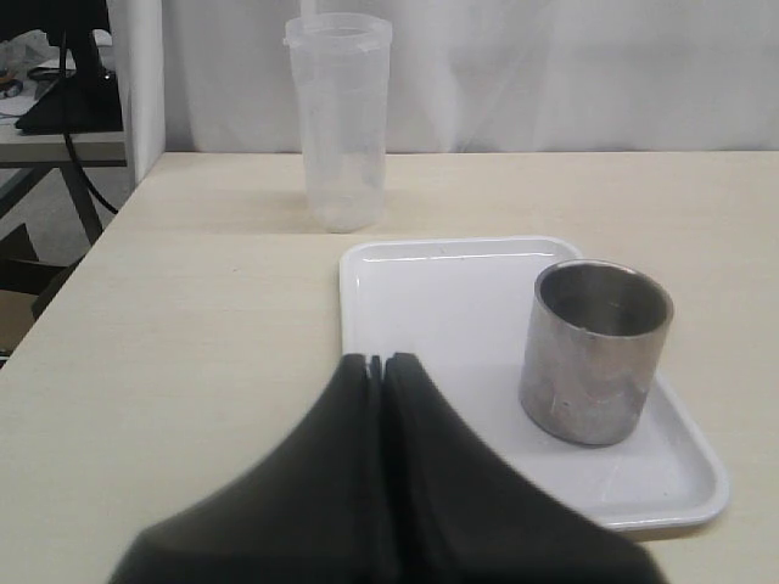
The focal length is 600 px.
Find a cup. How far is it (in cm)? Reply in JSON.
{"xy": [597, 351], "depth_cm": 31.3}
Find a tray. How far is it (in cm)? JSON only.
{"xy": [438, 305], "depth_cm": 44.7}
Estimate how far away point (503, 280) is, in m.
0.472
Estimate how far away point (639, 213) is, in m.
0.564
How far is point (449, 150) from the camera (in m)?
0.677
